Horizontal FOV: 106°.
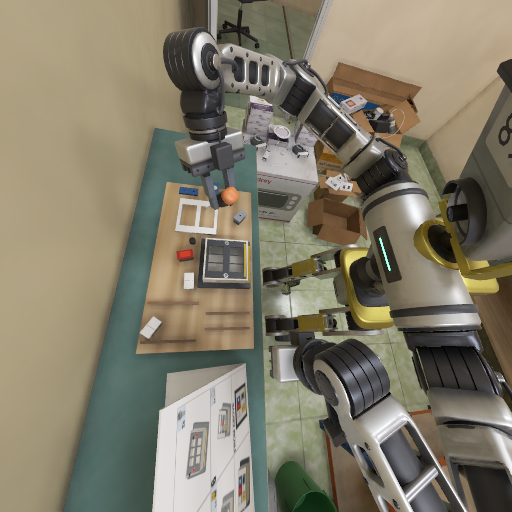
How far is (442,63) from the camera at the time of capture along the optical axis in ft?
5.91

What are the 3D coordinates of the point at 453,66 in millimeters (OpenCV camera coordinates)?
(1874, -1798, 1826)

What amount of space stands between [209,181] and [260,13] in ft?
15.05

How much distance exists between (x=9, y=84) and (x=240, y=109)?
7.697ft

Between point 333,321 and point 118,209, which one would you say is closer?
point 118,209

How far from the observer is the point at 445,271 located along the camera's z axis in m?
0.34

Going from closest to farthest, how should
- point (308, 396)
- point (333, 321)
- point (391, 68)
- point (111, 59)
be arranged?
1. point (111, 59)
2. point (333, 321)
3. point (308, 396)
4. point (391, 68)

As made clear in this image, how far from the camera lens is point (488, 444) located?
0.24m

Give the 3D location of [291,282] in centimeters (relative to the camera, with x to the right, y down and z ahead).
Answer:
(25.2, 18.8, 136.6)

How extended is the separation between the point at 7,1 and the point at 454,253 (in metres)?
0.70

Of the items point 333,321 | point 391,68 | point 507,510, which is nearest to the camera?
point 507,510

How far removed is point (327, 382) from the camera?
0.20 meters

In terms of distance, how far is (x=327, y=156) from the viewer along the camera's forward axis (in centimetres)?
182.1

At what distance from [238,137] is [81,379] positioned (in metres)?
0.57

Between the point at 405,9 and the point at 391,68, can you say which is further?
the point at 391,68

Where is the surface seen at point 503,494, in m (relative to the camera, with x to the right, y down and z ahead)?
(0.278, 0.268, 0.216)

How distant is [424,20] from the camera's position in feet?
5.07

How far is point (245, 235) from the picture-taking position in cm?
63.9

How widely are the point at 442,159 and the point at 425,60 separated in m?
1.10

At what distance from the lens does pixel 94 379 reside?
437mm

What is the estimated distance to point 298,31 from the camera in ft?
10.24

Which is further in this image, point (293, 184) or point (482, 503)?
point (293, 184)

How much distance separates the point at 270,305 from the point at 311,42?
2.22 meters
